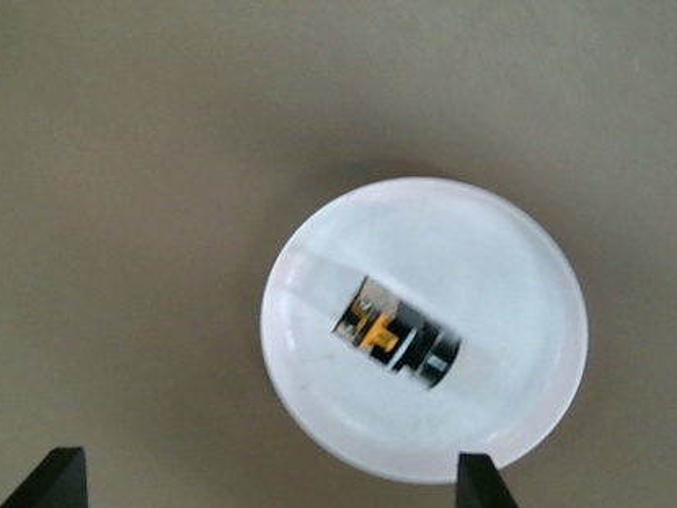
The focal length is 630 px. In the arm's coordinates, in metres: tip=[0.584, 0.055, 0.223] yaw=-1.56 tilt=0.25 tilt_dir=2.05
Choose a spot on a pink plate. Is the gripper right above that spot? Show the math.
Pink plate: at (486, 260)
Spot straight below the gripper: (377, 258)
Gap right in the image ≈ 0.061 m
Gap up in the image ≈ 0.001 m
Image right, in the arm's axes = (cos(yaw), sin(yaw)) = (cos(-1.56), sin(-1.56)) = (0.011, -1.000)
Image up, in the arm's axes = (-sin(yaw), cos(yaw)) = (1.000, 0.011)
Move = gap right × image right + gap up × image up = 0.061 × (0.011, -1.000) + 0.001 × (1.000, 0.011) = (0.002, -0.061) m
Goal = tip + move = (0.584, 0.055) + (0.002, -0.061) = (0.586, -0.006) m
Length of the move = √(0.002² + (-0.061)²) = 0.061 m
Lined up (within 0.02 m)? 0.061 ≥ 0.02, so no
